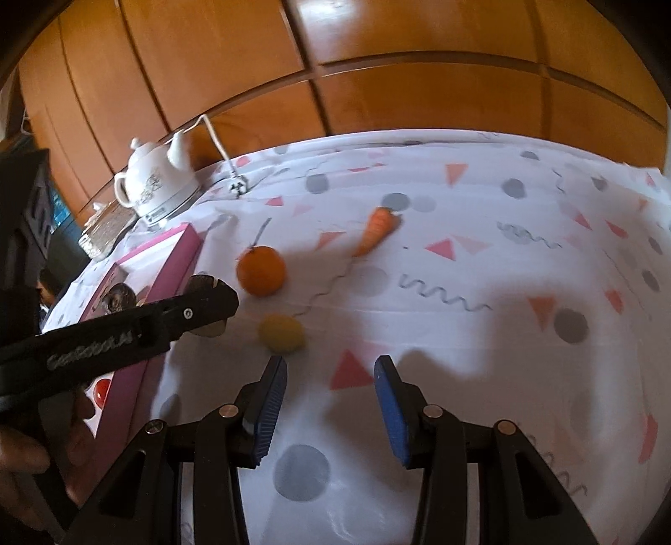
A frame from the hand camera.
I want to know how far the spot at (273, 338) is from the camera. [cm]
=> 15.7 cm
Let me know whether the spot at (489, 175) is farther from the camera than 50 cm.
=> No
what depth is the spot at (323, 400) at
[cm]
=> 13.7 cm
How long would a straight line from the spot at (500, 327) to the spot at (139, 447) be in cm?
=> 18.9 cm
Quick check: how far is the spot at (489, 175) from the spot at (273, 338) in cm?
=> 27.2 cm
